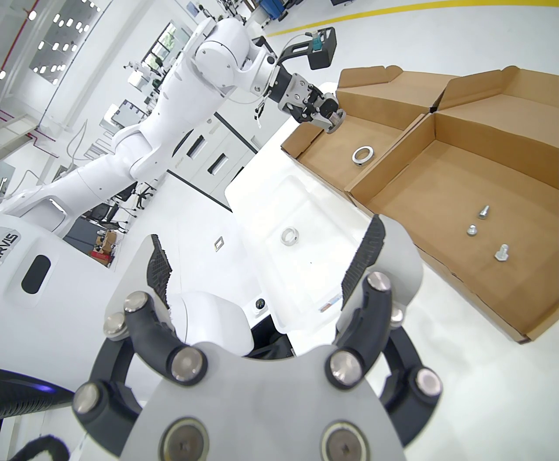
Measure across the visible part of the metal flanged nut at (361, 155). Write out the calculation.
True size ≈ 5.6 cm
Opposite edges: (353, 162), (372, 148)
Size in pixels = √((372 - 353)² + (162 - 148)²) = 24 px
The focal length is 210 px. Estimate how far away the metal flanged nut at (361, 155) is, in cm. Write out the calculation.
Distance from the camera = focal length · true size / size in pixels = 210 · 5.6 / 24 = 49.0 cm
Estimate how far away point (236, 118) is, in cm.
98.7
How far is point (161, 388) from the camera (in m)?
0.051
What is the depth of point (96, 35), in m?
4.140
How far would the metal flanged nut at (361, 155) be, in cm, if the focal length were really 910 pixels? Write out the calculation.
Distance from the camera = focal length · true size / size in pixels = 910 · 5.6 / 24 = 212.3 cm
